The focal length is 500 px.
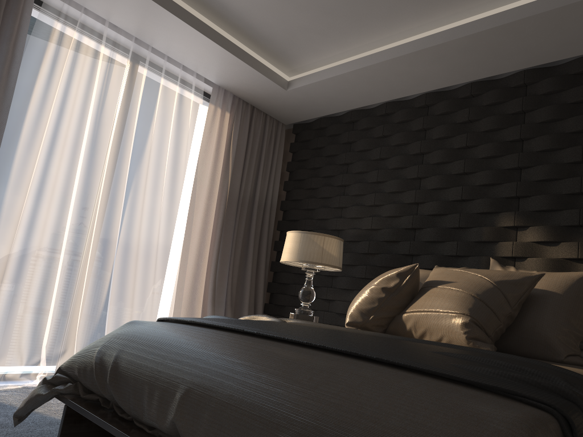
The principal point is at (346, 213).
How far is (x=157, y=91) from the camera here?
389cm

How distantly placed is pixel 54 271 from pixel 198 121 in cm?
167

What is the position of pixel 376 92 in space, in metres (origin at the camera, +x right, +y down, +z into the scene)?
(0.24, -0.99, 4.10)

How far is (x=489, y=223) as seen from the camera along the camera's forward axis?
3.38 m

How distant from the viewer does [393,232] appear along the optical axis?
3.87m

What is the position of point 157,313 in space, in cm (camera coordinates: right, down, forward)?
(-149, 79, 396)

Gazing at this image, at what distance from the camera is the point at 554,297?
7.61ft

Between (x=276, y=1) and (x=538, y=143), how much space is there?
1.97 m

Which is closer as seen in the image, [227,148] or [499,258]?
[499,258]

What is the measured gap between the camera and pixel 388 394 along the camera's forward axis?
3.73 ft

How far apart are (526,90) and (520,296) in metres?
1.74

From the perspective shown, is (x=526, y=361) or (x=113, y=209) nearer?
(x=526, y=361)

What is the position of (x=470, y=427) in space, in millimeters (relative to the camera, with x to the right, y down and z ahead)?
(243, 420, 982)

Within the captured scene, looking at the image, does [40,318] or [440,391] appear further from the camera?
[40,318]

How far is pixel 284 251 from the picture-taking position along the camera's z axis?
11.9 ft

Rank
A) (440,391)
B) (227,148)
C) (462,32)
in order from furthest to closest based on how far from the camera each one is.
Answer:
(227,148) > (462,32) > (440,391)

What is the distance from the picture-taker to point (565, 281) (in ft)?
7.76

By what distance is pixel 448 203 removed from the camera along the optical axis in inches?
142

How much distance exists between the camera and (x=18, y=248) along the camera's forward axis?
10.3 ft

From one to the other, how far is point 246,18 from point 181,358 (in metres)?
2.76

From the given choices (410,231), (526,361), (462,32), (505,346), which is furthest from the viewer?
(410,231)

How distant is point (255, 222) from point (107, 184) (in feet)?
4.58

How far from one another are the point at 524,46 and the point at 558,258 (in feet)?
4.41
